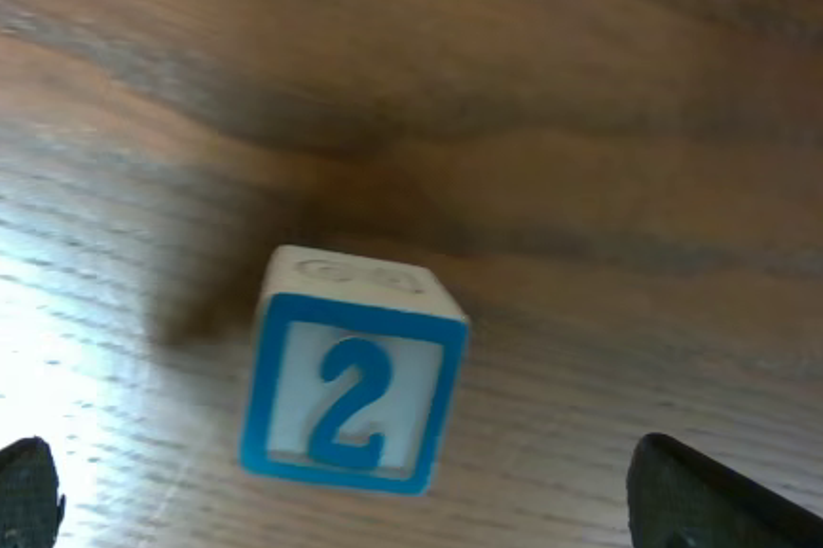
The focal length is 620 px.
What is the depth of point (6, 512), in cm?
8.5
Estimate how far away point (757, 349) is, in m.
0.123
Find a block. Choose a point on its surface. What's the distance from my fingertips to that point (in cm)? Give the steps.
Where the fingertips would meet: at (332, 485), depth: about 9.5 cm
Block: at (363, 330), depth: about 8.7 cm
Ahead = object depth - fingertip depth = 8.7 - 9.5 = -0.8 cm
Right of the fingertips: about 0.4 cm
Down from the fingertips: about -2.5 cm
Total distance = sqrt(ahead^2 + right^2 + down^2) = sqrt((-0.8)^2 + 0.4^2 + (-2.5)^2) = 2.7 cm
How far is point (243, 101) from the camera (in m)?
0.108
